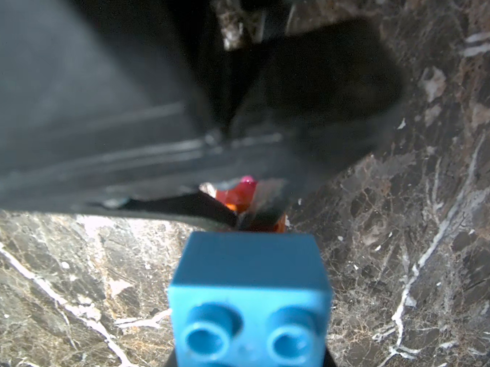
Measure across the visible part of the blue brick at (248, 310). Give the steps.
Actual span ≈ 3.1 cm
Edge pixels: (172, 310), (329, 310)
Apparent span = 329 - 172 = 157 px
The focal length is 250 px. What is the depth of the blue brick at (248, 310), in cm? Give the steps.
Distance from the camera = focal length * actual span / apparent span = 250 * 3.1 / 157 = 4.9 cm
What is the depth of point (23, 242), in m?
0.15
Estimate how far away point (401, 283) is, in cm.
18.9
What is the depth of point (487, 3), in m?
0.11
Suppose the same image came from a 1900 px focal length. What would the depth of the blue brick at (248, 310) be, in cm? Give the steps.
Distance from the camera = focal length * actual span / apparent span = 1900 * 3.1 / 157 = 37.5 cm
